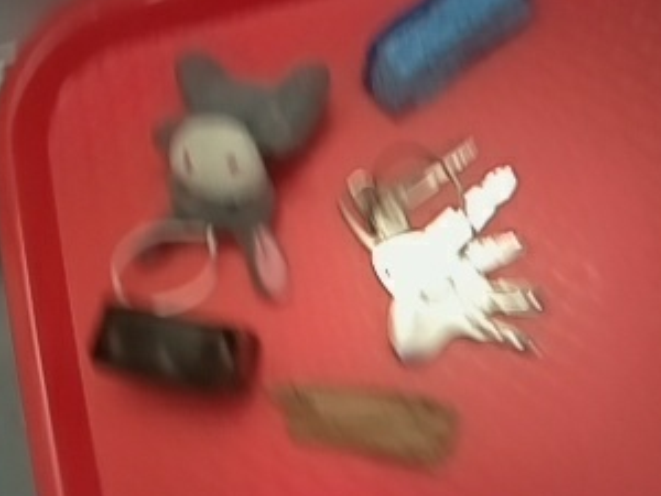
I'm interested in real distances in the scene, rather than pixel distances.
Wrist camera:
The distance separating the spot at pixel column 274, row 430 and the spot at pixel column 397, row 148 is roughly 12cm.
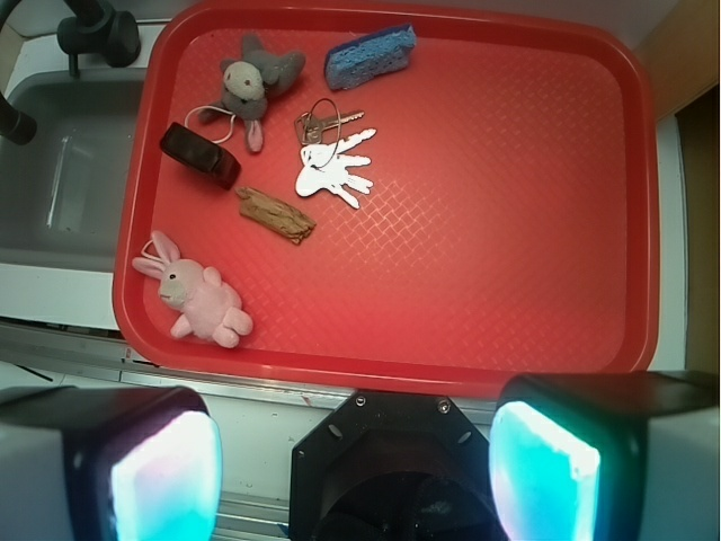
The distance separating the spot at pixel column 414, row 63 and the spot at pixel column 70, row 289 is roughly 36cm.
